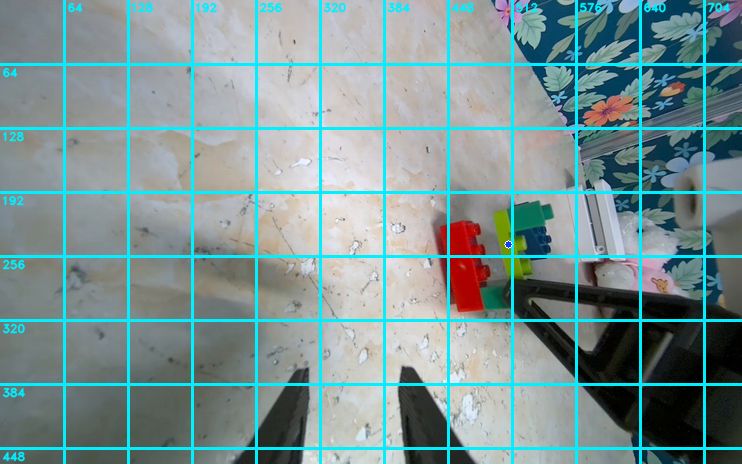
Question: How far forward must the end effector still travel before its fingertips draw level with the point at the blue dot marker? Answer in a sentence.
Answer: In the pointing direction, the distance still to close between the jaws and the point at the blue dot marker is 3.9 inches.

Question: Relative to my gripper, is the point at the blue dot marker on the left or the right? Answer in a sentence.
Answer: To line up with the point at the blue dot marker, the gripper must shift right.

